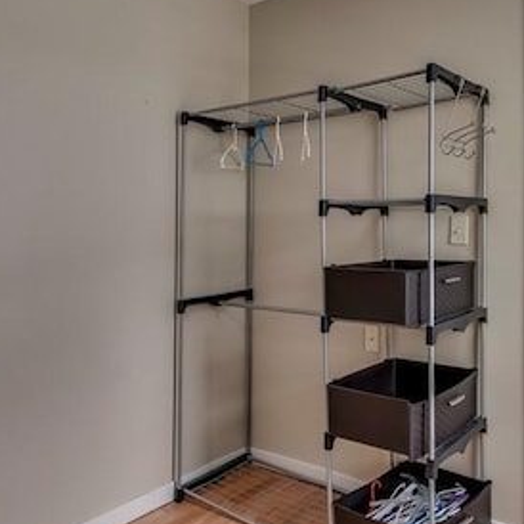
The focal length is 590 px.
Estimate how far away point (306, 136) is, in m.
2.754
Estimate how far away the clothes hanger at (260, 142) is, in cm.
290.2
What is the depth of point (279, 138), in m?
2.857
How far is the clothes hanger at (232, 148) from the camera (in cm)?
290.9
